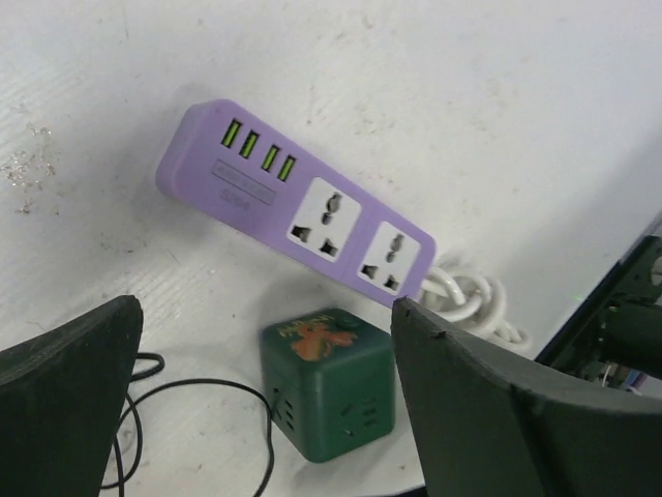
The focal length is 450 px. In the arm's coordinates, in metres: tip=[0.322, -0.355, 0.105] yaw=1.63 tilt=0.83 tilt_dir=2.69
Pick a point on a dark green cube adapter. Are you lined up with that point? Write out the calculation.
Dark green cube adapter: pixel (327, 382)
Where the gripper would land if it went straight down: (188, 257)
Error right in the picture: about 0.050 m
Error up in the picture: about -0.055 m
Picture right, in the arm's axes = (cos(yaw), sin(yaw)) = (cos(1.63), sin(1.63)) = (-0.059, 0.998)
Picture up, in the arm's axes = (-sin(yaw), cos(yaw)) = (-0.998, -0.059)
Move = error right * picture right + error up * picture up = 0.050 * (-0.059, 0.998) + (-0.055) * (-0.998, -0.059) = (0.052, 0.053) m
Goal = tip + move = (0.322, -0.355) + (0.052, 0.053) = (0.374, -0.302) m
Length of the move = sqrt(0.052^2 + 0.053^2) = 0.074 m
Lined up (within 0.02 m)? 0.074 >= 0.02, so no
